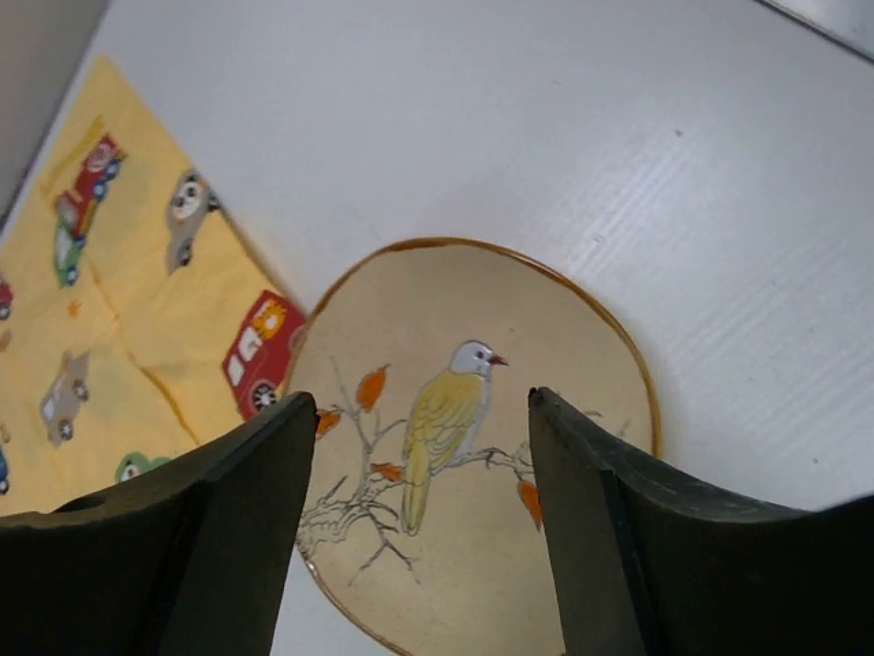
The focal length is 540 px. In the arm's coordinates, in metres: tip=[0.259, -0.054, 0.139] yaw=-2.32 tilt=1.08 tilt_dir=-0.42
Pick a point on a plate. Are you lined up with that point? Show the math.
Plate: pixel (424, 351)
Going straight down, the gripper lands at: (555, 398)
Error right in the picture ~ -0.061 m
Error up in the picture ~ 0.023 m
Picture right, in the arm's axes = (cos(yaw), sin(yaw)) = (cos(-2.32), sin(-2.32)) = (-0.681, -0.732)
Picture up, in the arm's axes = (-sin(yaw), cos(yaw)) = (0.732, -0.681)
Move = error right * picture right + error up * picture up = -0.061 * (-0.681, -0.732) + 0.023 * (0.732, -0.681) = (0.058, 0.029) m
New position = tip + move = (0.259, -0.054) + (0.058, 0.029) = (0.317, -0.025) m
Length of the move = sqrt(0.058**2 + 0.029**2) = 0.065 m
Lined up (within 0.02 m)? 0.065 >= 0.02, so no
